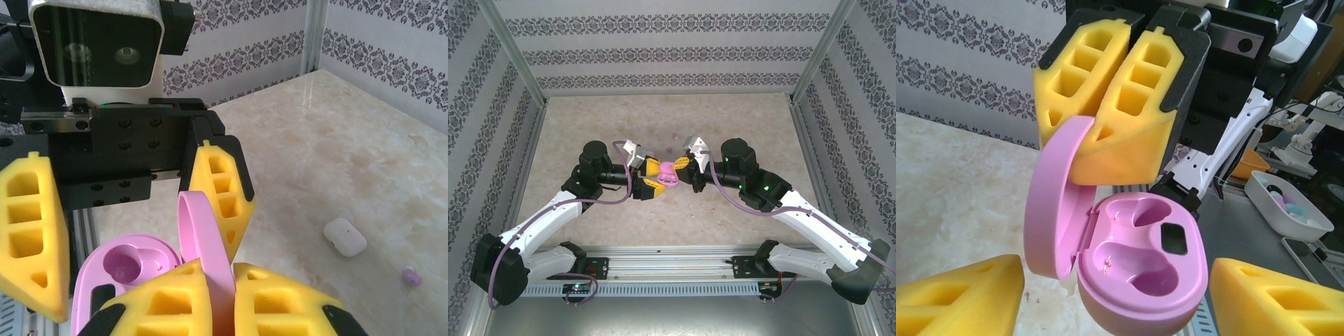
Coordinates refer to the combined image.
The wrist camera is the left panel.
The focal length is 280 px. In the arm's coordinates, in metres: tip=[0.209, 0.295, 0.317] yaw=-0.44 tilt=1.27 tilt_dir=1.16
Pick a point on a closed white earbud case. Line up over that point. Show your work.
Closed white earbud case: at (344, 237)
Spot straight below the gripper: (225, 274)
Gap right in the picture ≈ 0.153 m
Gap up in the picture ≈ 0.187 m
Picture right, in the arm's axes = (cos(yaw), sin(yaw)) = (cos(-0.44), sin(-0.44)) = (0.905, -0.426)
Picture up, in the arm's axes = (-sin(yaw), cos(yaw)) = (0.426, 0.905)
Move = gap right × picture right + gap up × picture up = 0.153 × (0.905, -0.426) + 0.187 × (0.426, 0.905) = (0.218, 0.104) m
New position = tip + move = (0.209, 0.295) + (0.218, 0.104) = (0.427, 0.399) m
Length of the move = √(0.218² + 0.104²) = 0.242 m
Lined up to begin with (within 0.02 m)? 0.242 ≥ 0.02, so no
